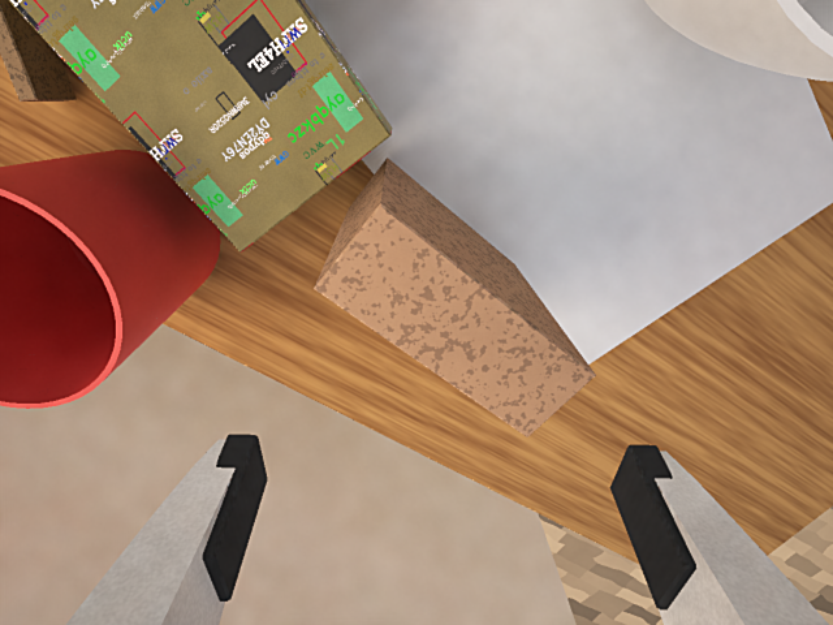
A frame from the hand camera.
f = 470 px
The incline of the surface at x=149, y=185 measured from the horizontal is 89°.
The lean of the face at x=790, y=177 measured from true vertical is 90°.
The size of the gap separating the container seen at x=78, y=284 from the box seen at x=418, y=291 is 87 millimeters.
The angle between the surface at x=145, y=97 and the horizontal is 0°.
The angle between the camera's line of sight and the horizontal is 66°.
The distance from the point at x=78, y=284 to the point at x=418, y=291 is 256 millimeters.
